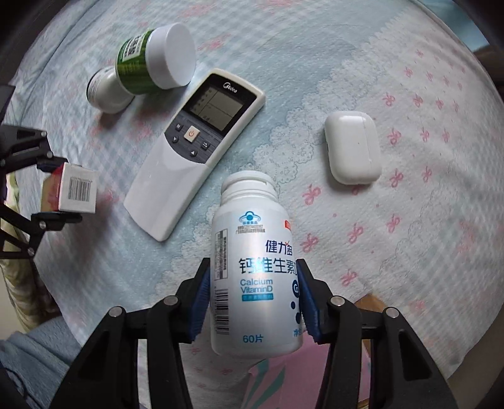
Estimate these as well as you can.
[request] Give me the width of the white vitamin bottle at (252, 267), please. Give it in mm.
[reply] About 45 millimetres, judging by the image.
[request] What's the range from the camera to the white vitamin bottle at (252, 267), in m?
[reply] It's roughly 0.086 metres from the lens.
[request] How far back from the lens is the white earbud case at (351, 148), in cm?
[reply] 12.1 centimetres.
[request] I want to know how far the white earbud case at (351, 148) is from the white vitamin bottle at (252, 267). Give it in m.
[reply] Around 0.107 metres.
